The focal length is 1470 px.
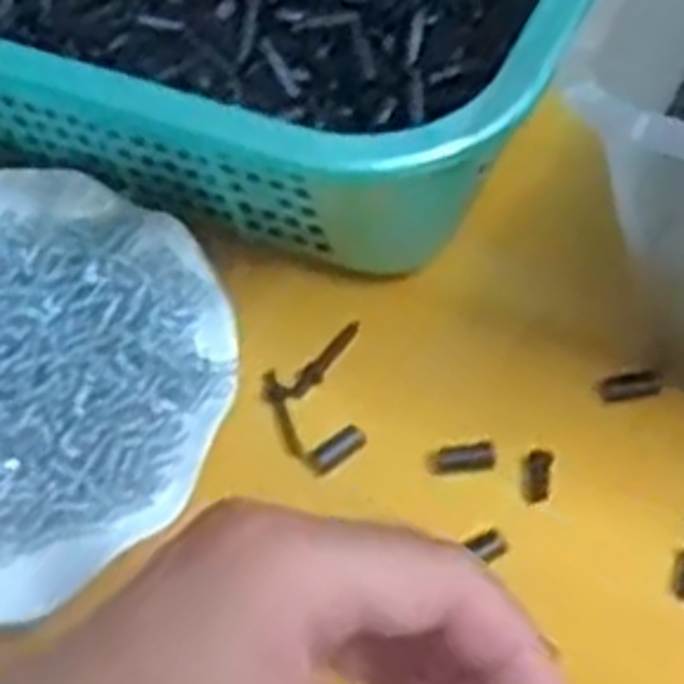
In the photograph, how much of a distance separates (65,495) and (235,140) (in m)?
0.128

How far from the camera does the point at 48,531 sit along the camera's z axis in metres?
0.474

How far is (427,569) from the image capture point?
1.101ft

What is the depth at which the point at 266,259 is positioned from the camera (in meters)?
0.547

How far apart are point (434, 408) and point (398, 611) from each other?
0.177m

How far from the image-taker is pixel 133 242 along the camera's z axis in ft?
1.753

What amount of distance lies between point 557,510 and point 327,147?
5.41 inches

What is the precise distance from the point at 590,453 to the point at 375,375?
8.0 centimetres

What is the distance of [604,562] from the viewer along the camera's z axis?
1.521 feet

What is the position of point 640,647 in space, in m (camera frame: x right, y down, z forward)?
(0.089, 0.091, 0.448)

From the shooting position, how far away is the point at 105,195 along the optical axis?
1.810 feet

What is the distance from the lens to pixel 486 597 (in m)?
0.338

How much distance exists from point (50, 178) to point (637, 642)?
0.273 meters

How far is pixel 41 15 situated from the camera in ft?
1.907

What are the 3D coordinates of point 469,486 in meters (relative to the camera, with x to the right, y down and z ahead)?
(0.042, 0.047, 0.485)

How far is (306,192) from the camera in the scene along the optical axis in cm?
49.5

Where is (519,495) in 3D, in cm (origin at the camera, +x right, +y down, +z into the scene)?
(5.7, 4.9, 48.1)

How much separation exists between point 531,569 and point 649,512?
0.043 m
